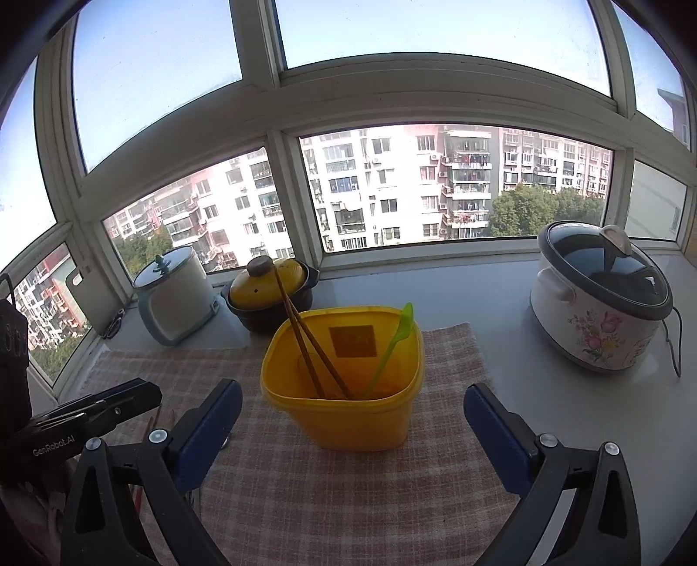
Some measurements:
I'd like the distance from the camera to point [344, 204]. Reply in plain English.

Its depth is about 55.8 centimeters.

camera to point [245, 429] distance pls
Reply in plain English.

It's about 32.7 centimeters away.

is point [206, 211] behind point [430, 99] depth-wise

Yes.

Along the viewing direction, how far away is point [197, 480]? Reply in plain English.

6.3 centimeters from the camera.

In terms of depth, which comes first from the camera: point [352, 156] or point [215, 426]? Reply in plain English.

Looks like point [215, 426].

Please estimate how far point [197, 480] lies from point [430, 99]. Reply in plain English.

My estimate is 53.9 centimeters.

